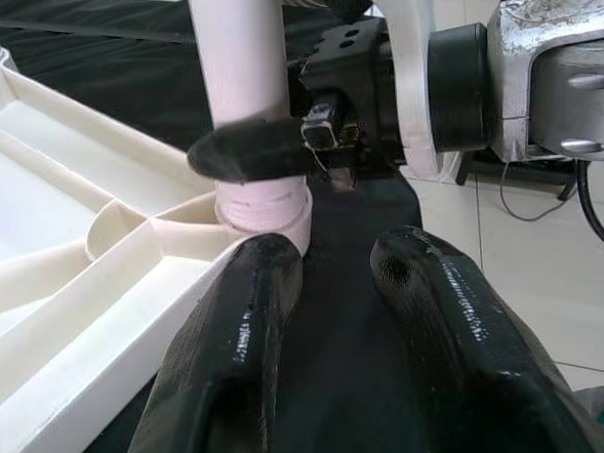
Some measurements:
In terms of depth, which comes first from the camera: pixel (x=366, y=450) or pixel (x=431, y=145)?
Pixel (x=431, y=145)
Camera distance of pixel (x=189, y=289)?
21.1cm
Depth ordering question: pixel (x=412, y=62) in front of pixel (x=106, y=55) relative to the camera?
Yes
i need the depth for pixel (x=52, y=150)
30.9cm
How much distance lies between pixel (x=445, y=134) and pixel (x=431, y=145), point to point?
0.6cm
